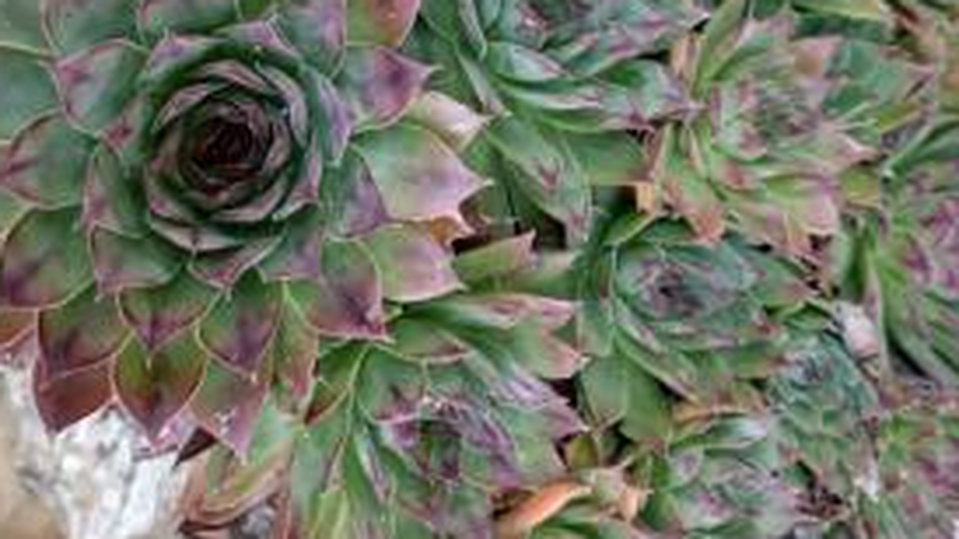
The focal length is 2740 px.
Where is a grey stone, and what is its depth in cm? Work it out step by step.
Location: (92, 477)
Edges: (5, 383), (148, 530)
Size in the image = sqrt((148 - 5)^2 + (530 - 383)^2) = 205 px
Physical size: about 4.4 cm
Distance from the camera = focal length * physical size / size in the image = 2740 * 4.4 / 205 = 58.8 cm
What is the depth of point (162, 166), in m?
0.394
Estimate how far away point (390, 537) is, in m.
0.438
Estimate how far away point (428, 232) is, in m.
0.416
